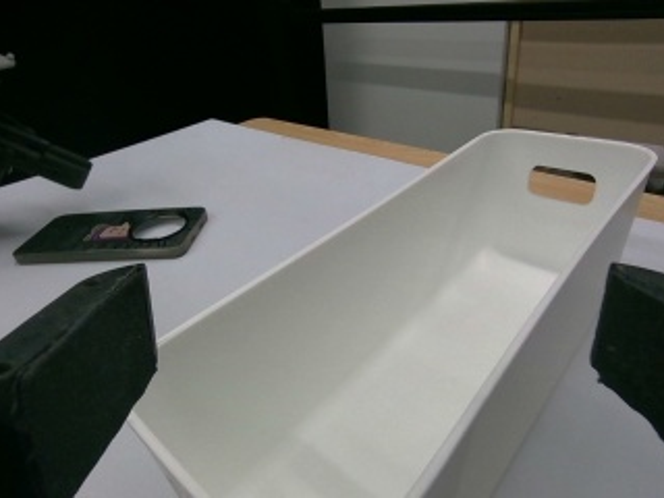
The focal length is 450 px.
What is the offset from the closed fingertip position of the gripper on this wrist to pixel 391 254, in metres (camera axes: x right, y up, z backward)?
(0.023, 0.004, -0.132)

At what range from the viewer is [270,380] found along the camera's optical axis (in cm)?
19.8

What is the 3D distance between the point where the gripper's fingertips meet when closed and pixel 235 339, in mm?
83

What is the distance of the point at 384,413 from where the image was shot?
0.228 metres

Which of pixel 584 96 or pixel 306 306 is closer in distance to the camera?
pixel 306 306

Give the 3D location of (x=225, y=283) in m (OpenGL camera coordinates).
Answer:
(-0.082, -0.026, -0.347)

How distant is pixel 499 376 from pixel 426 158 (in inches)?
18.17

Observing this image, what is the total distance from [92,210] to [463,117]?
1394 millimetres

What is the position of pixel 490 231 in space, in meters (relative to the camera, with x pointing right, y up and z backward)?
(0.115, 0.013, -0.328)

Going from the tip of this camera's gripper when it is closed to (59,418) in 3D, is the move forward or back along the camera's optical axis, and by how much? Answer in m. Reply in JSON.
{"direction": "back", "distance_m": 0.051}

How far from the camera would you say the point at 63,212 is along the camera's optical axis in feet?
1.615

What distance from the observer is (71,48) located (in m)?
0.983

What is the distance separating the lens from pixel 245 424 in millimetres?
193

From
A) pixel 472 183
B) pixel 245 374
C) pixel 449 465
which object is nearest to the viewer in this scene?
pixel 449 465

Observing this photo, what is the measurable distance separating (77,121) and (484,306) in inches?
41.72

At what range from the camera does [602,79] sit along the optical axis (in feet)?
4.258

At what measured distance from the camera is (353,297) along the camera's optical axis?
0.229m

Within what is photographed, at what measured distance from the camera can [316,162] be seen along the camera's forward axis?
0.548 m

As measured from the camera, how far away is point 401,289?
0.865ft

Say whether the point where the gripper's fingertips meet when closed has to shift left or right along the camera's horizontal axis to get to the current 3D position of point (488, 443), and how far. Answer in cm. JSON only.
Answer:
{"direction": "right", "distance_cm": 4.1}

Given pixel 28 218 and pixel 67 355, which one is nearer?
pixel 67 355

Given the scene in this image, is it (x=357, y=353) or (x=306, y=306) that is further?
(x=357, y=353)

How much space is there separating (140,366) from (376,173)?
0.437 meters

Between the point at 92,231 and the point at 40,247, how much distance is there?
45 mm

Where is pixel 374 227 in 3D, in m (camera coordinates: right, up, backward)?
(0.021, 0.011, -0.225)

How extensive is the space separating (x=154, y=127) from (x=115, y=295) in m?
1.231

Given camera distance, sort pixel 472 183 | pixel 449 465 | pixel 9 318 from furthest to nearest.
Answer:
pixel 9 318 > pixel 472 183 > pixel 449 465
